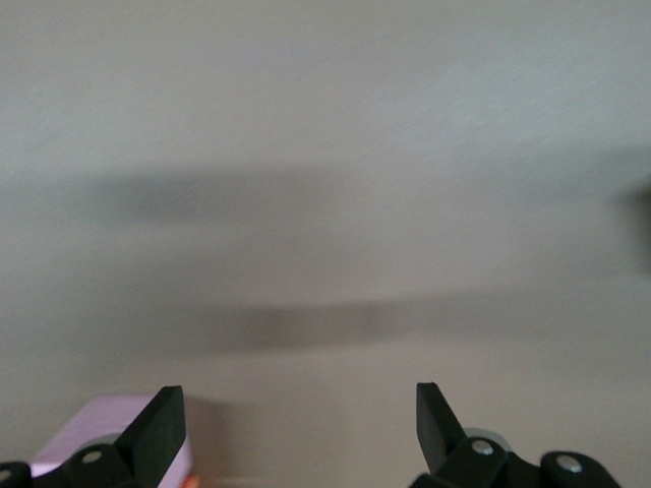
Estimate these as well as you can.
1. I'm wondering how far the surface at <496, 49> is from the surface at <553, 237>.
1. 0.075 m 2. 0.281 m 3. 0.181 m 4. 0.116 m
4
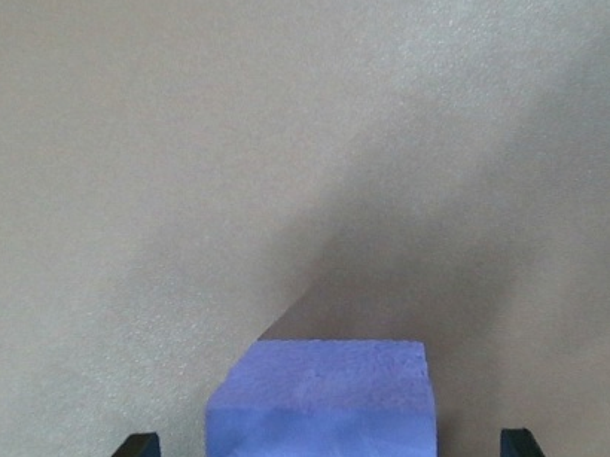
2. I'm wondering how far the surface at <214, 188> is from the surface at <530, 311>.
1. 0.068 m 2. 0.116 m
2
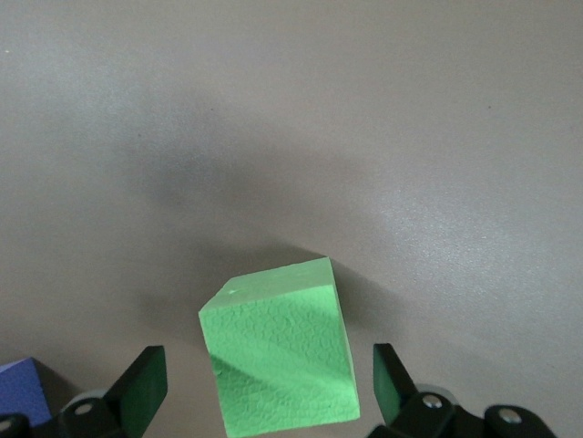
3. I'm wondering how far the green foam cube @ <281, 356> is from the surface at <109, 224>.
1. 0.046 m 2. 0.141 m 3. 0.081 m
2
